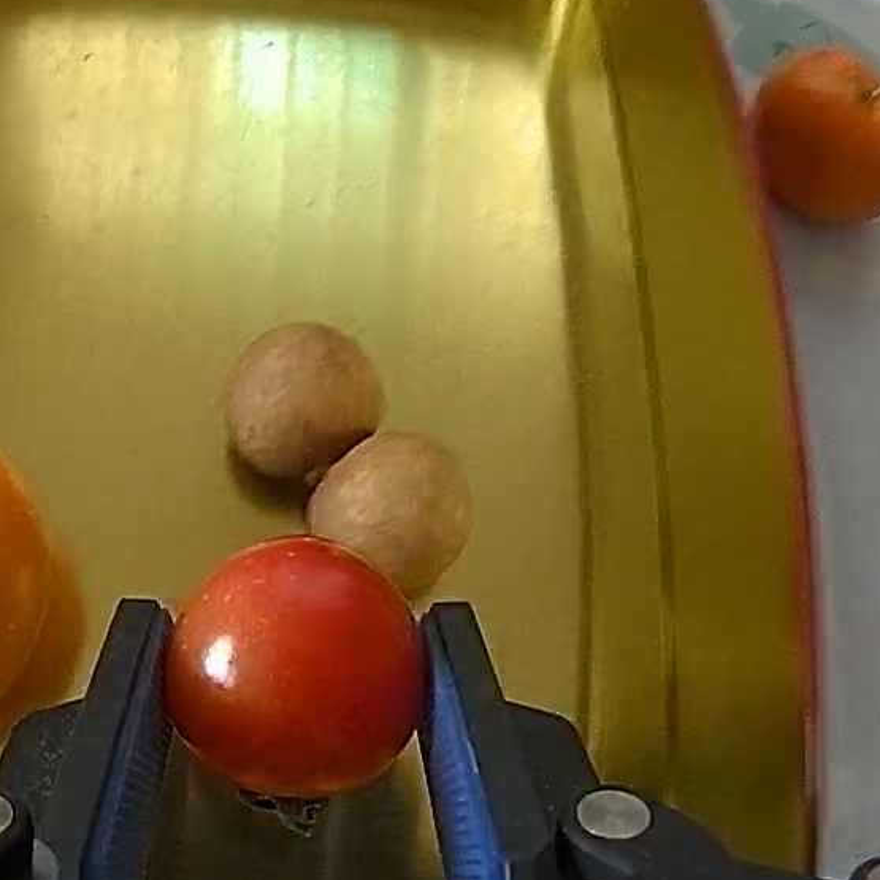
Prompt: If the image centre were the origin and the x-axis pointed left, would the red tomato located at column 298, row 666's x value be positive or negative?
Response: positive

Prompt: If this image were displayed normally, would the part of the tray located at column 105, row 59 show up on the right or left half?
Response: left

